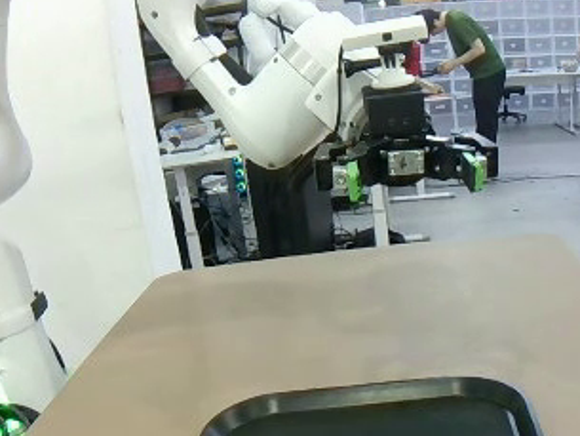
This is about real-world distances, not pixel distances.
distance from the spot at pixel (145,117) to the spot at pixel (63,425)? Tell me briefly.
Answer:
Around 151 cm, point to point.
So how far away from us is the spot at pixel (78,233) in this picture? Tell me briefly.
Answer:
It's about 199 cm away.
Tell me which of the spot at pixel (145,117) and the spot at pixel (33,358) sits nearer to the lens. Tell me briefly.
Answer:
The spot at pixel (33,358), by the look of it.
Quick one: the spot at pixel (63,425) or the spot at pixel (168,157), which is farther out from the camera? Tell me briefly.
Answer:
My answer is the spot at pixel (168,157).
What's the distance between the spot at pixel (33,358) and the spot at pixel (78,233)? Tell me briefly.
Answer:
Just about 116 cm.
